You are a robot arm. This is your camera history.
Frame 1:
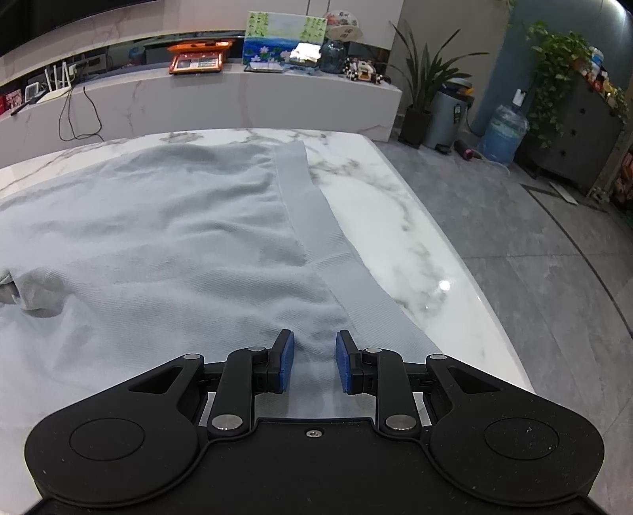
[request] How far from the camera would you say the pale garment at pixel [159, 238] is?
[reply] The pale garment at pixel [159, 238] sits 18 cm from the camera.
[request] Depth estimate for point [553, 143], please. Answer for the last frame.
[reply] In camera coordinates, point [553, 143] has a depth of 147 cm.
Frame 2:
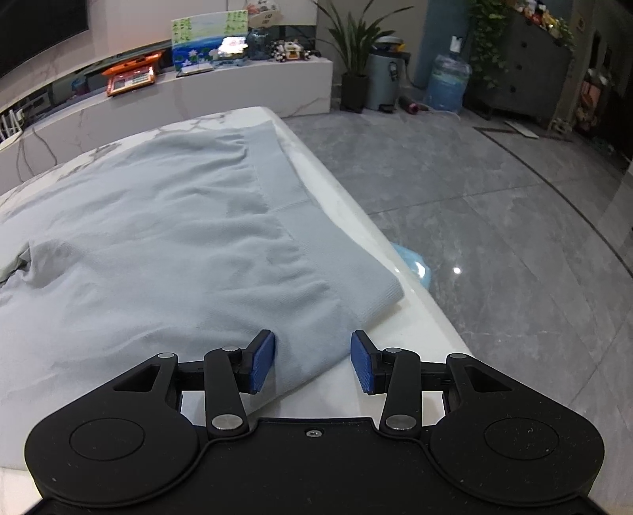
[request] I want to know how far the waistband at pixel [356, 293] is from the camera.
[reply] In this image, the depth of the waistband at pixel [356, 293] is roughly 19 cm.
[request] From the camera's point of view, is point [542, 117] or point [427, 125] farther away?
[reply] Comparing point [427, 125] with point [542, 117], the object at greater depth is point [542, 117].
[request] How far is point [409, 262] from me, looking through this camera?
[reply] The z-distance from the camera to point [409, 262] is 55 cm.
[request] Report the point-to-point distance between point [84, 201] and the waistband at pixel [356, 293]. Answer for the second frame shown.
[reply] Straight-line distance, point [84, 201] to the waistband at pixel [356, 293]: 31 cm.
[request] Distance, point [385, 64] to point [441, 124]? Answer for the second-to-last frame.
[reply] The straight-line distance between point [385, 64] and point [441, 124] is 45 cm.
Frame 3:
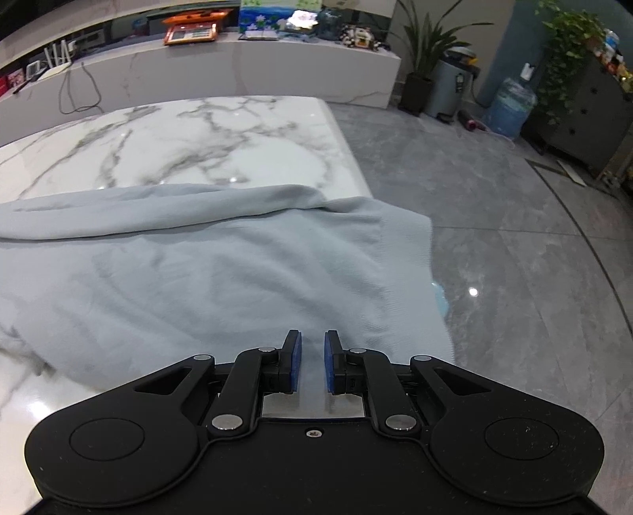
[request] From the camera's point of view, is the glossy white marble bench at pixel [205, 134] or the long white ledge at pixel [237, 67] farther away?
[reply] Comparing the long white ledge at pixel [237, 67] with the glossy white marble bench at pixel [205, 134], the object at greater depth is the long white ledge.
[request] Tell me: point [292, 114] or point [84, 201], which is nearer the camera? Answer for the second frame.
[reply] Measured from the camera, the closer of point [292, 114] and point [84, 201] is point [84, 201].
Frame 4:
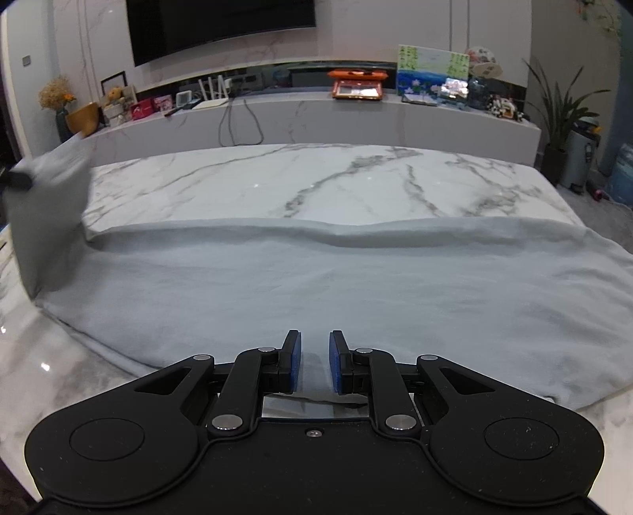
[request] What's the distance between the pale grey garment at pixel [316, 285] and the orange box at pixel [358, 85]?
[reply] The orange box at pixel [358, 85] lies at a distance from the pale grey garment at pixel [316, 285] of about 131 cm.
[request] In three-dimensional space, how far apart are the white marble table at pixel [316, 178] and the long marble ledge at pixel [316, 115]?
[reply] In the real scene, the white marble table at pixel [316, 178] and the long marble ledge at pixel [316, 115] are separated by 111 cm, point to point.
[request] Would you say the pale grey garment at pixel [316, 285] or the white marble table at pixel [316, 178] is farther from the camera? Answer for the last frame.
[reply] Of the two, the pale grey garment at pixel [316, 285] and the white marble table at pixel [316, 178], the farther is the white marble table.
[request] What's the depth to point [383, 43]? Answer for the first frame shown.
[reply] The camera's distance to point [383, 43] comes out to 121 cm.
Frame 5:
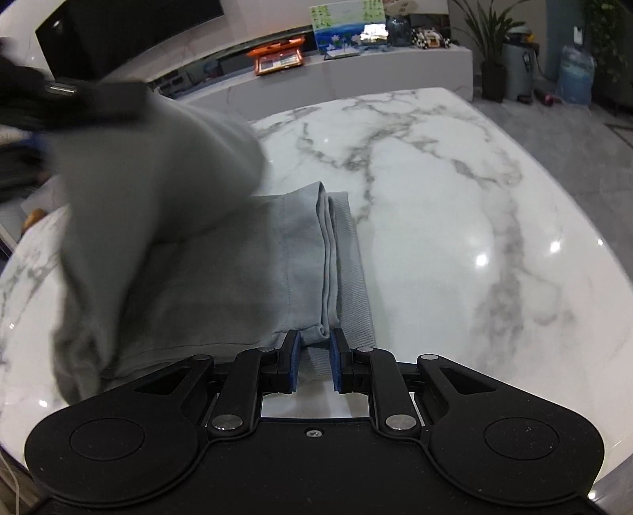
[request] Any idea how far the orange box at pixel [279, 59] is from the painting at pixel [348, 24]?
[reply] The direct distance between the orange box at pixel [279, 59] and the painting at pixel [348, 24] works out to 43 cm.
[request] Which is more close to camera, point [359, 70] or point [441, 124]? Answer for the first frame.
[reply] Of point [359, 70] and point [441, 124], the one in front from the camera's view is point [359, 70].
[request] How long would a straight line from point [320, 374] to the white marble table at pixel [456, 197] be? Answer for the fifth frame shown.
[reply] distance from point [320, 374] to the white marble table at pixel [456, 197] is roughly 19 cm
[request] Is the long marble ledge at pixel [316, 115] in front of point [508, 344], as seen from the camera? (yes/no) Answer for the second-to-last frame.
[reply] no
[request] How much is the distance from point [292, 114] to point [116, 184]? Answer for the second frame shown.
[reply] The direct distance between point [292, 114] and point [116, 184] works out to 128 cm.
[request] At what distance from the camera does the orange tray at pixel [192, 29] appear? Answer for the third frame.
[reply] The distance from the camera to the orange tray at pixel [192, 29] is 89 cm.
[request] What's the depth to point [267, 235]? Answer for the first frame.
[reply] Looking through the camera, point [267, 235] is about 21 cm away.
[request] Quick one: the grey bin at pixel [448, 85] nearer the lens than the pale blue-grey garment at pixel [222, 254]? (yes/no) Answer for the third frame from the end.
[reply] no
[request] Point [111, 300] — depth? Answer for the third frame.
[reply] From where the picture was taken, point [111, 300] is about 16 cm away.
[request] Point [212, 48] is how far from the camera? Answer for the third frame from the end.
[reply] Point [212, 48] is at a depth of 96 cm.
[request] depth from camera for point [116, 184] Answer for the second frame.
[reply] Relative to the camera, point [116, 184] sits at a depth of 27 cm.
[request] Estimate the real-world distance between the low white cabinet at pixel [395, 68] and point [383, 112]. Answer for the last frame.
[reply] The estimated distance from point [383, 112] to the low white cabinet at pixel [395, 68] is 108 cm.
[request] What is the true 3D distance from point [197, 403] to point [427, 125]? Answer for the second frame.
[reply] The 3D distance between point [197, 403] and point [427, 125] comes to 172 cm.
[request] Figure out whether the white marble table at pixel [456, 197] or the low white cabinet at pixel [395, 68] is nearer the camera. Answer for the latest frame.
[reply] In the comparison between the low white cabinet at pixel [395, 68] and the white marble table at pixel [456, 197], the closer to the camera is the white marble table.
